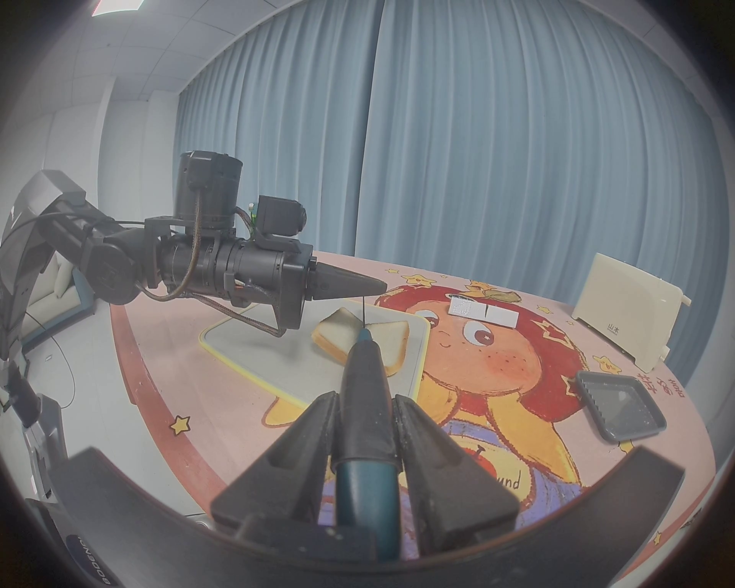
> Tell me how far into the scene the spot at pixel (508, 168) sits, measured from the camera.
0.702 m
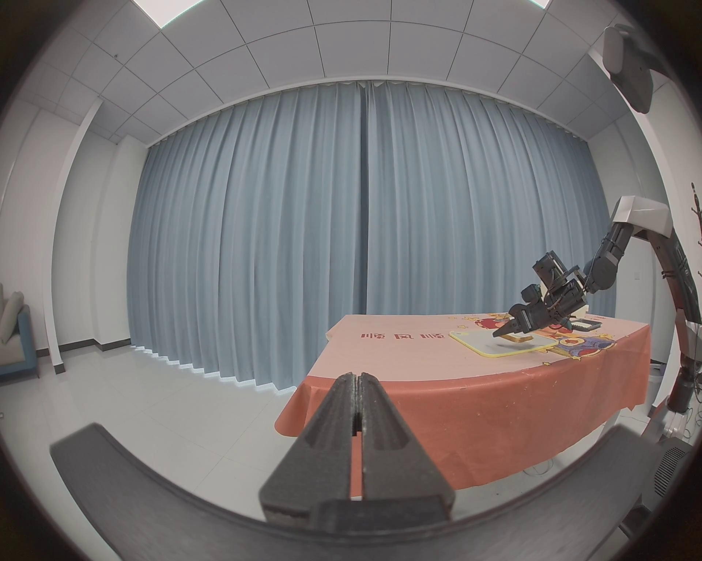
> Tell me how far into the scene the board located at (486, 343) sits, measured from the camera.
0.392 m
